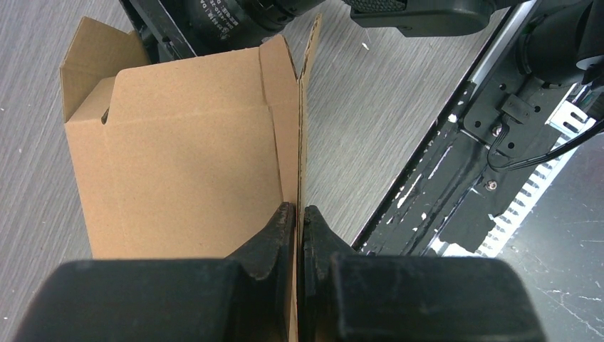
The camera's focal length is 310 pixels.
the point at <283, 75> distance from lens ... 0.15 meters
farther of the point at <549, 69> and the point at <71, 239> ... the point at <71, 239>
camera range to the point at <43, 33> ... 0.29 meters
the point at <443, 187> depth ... 0.31 meters
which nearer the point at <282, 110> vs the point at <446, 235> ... the point at <282, 110>
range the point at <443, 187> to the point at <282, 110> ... 0.23 meters
